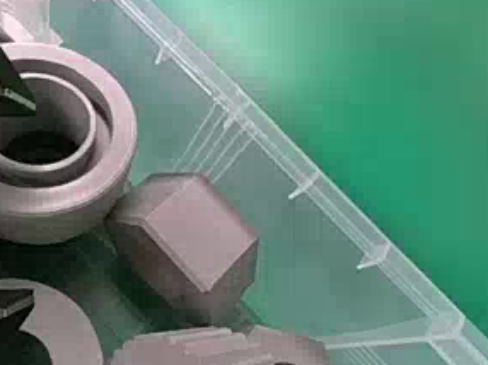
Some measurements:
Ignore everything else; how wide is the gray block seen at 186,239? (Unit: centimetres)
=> about 9.2 cm
